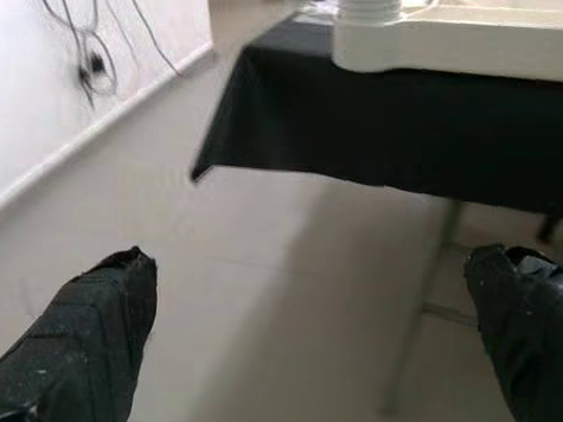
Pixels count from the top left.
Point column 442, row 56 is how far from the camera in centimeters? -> 34.0 centimeters.
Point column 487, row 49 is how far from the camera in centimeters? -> 33.1 centimeters.
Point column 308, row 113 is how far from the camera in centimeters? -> 40.9 centimeters.
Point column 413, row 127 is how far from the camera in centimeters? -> 37.9 centimeters.
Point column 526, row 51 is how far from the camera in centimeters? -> 32.4 centimeters.
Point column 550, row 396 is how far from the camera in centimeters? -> 7.7 centimeters.
